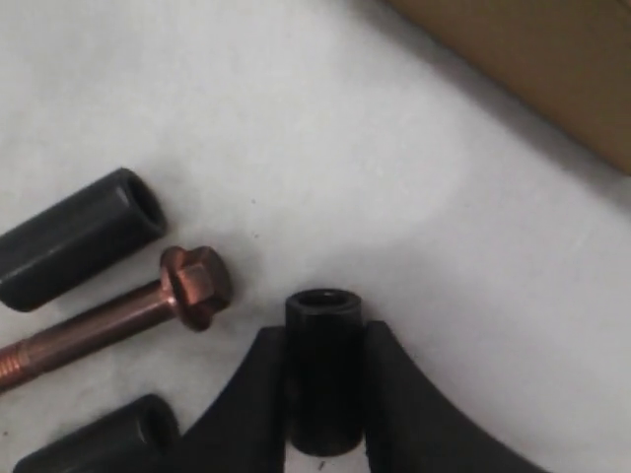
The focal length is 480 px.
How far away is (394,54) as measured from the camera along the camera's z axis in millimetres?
110

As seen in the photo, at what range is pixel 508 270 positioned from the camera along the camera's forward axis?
0.123 m

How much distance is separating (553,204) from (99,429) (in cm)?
12.0

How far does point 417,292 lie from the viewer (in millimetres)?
122

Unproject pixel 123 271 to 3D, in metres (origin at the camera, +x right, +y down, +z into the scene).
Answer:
(-0.047, 0.013, 0.115)

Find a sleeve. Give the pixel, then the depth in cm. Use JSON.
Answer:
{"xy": [324, 315], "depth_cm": 10.0}

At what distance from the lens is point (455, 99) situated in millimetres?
114

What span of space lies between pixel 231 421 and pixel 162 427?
4.9cm

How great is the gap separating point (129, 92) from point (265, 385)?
0.070 meters

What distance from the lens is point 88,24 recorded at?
0.104 metres

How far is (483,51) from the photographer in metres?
0.100

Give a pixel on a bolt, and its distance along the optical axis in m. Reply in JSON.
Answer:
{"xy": [109, 319], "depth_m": 0.107}

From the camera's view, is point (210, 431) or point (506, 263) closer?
point (210, 431)

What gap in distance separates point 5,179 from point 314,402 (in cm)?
8.5

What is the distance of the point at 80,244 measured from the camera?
100 millimetres

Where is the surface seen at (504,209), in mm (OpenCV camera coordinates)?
(46, -1, 120)

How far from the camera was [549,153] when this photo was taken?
0.118m

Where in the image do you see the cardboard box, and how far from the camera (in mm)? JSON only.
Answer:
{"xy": [532, 69], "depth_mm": 95}

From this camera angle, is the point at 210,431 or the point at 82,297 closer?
the point at 210,431
